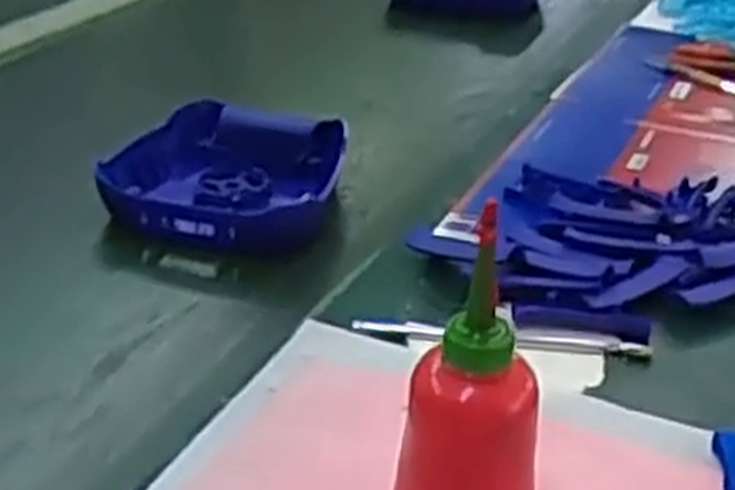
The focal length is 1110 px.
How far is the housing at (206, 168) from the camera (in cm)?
83.7
